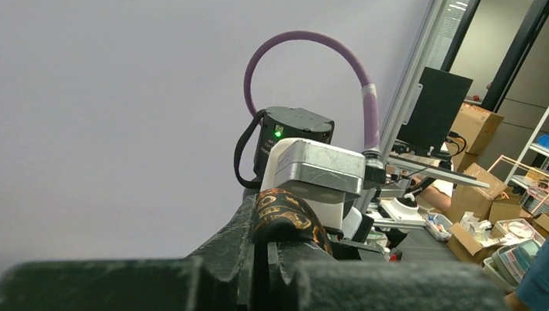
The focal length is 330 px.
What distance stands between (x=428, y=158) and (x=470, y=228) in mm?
2280

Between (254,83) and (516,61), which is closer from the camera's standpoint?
(254,83)

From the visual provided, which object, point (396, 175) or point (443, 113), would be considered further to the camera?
point (396, 175)

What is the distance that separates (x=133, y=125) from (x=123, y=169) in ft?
0.356

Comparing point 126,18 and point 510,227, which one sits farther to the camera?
point 510,227

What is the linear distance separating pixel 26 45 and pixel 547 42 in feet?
16.385

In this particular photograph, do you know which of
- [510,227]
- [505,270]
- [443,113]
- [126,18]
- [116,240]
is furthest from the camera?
[510,227]

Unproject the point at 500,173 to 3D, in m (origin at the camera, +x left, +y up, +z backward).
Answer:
(-2.549, -0.207, -3.795)

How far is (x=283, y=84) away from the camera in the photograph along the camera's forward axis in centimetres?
71.7

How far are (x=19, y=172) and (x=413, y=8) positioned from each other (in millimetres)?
899

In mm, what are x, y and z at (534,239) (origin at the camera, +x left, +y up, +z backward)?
(-1952, -633, -2518)

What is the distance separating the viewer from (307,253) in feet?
0.266

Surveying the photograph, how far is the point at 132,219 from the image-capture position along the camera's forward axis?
0.784 m

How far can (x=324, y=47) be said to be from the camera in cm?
70.1

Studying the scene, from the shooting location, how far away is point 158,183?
0.757m

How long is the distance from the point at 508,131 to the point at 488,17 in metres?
1.431

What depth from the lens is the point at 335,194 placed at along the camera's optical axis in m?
0.191

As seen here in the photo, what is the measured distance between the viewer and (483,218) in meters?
2.919

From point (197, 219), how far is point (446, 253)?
275.7 cm

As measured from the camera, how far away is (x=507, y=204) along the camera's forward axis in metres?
2.902

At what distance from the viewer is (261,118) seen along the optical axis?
305 mm

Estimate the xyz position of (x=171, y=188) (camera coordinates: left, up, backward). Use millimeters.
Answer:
(239, -77, -770)

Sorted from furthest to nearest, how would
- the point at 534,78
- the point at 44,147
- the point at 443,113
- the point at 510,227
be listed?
the point at 534,78 → the point at 510,227 → the point at 443,113 → the point at 44,147
